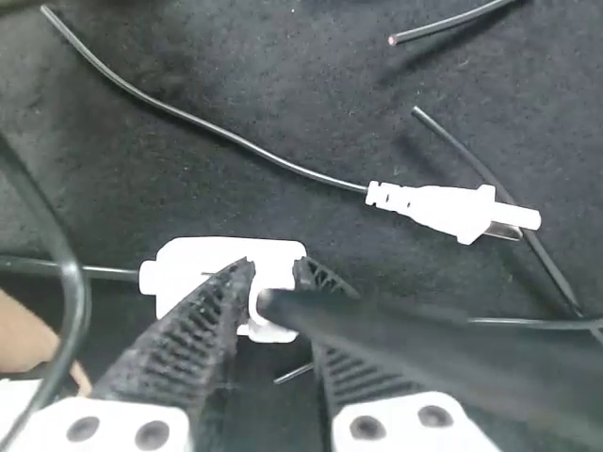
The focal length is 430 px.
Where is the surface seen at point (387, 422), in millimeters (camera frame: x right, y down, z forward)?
(16, 35, 75)

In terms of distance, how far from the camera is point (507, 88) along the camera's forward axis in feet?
0.455

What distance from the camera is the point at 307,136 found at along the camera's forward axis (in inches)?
5.67

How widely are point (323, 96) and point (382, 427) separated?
0.103m

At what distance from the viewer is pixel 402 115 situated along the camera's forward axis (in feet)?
0.465

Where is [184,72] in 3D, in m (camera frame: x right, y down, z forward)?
(-0.037, -0.049, 0.143)

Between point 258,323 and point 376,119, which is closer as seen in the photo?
point 258,323

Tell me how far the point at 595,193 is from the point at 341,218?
0.085 meters

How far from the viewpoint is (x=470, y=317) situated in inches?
5.95

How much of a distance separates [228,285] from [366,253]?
0.177ft

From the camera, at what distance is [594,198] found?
143 millimetres

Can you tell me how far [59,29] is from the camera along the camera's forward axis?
14.3 cm

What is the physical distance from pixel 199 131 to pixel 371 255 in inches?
2.88

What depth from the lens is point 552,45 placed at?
0.447ft

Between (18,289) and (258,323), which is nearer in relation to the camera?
(258,323)

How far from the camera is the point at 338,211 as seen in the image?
147 millimetres

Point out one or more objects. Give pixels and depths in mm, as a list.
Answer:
- two-prong plug (452, 210): 131 mm
- white outlet socket (180, 263): 134 mm
